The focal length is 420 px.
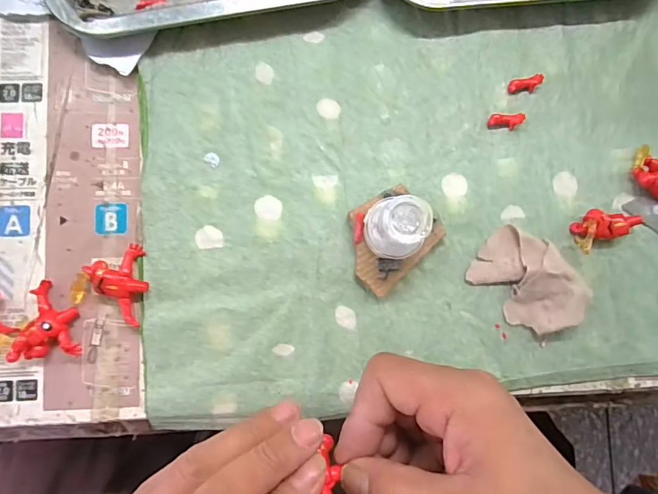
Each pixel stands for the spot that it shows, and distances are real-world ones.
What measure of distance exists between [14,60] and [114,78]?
0.07 m

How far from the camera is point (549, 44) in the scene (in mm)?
299

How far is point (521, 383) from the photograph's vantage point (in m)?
0.28

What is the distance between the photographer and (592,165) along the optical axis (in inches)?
11.54

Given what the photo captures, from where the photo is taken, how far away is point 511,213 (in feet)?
0.94

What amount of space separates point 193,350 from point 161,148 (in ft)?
0.43

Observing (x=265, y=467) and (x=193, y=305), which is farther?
(x=193, y=305)

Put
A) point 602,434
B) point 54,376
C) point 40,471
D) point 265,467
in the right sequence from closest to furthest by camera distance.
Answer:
point 265,467 < point 54,376 < point 40,471 < point 602,434

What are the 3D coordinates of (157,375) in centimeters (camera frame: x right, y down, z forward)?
(-10.8, 8.1, 26.8)

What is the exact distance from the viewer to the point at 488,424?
171 mm

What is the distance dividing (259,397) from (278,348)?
0.107 ft

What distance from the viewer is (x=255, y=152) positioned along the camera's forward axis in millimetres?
285

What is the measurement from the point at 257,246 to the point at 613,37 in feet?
0.96

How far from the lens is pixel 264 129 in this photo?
0.29m

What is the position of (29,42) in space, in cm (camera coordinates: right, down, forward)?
(-19.9, -13.6, 28.8)

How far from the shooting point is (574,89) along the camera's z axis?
29.7 cm

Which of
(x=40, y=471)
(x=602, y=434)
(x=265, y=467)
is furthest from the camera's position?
(x=602, y=434)

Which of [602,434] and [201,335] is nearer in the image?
[201,335]

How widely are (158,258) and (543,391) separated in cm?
26.7

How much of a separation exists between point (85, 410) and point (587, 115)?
38.7 cm

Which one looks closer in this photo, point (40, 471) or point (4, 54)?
point (4, 54)

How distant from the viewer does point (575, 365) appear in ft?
0.91

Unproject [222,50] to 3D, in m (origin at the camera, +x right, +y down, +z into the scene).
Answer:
(-0.072, -0.133, 0.290)
